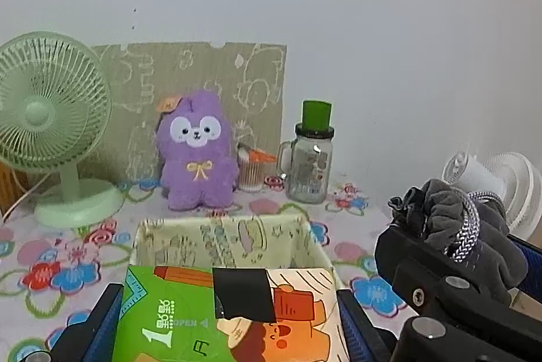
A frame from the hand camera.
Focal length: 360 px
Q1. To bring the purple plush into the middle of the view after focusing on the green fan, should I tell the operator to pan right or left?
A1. right

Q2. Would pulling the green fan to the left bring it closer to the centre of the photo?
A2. no

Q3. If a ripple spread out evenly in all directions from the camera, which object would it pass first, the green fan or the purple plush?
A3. the green fan

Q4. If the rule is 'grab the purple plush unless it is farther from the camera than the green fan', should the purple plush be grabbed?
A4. no

